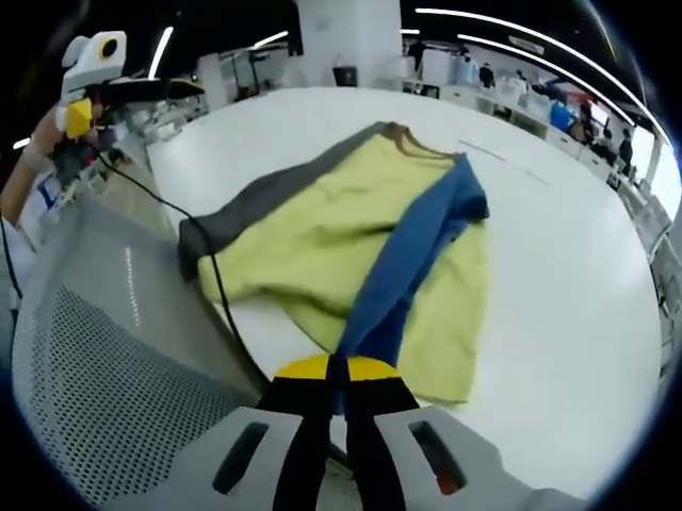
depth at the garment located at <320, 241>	22.2cm
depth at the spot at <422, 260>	17.5cm
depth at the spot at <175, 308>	18.8cm
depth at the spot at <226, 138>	57.6cm
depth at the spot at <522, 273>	18.4cm
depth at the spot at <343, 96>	88.2cm
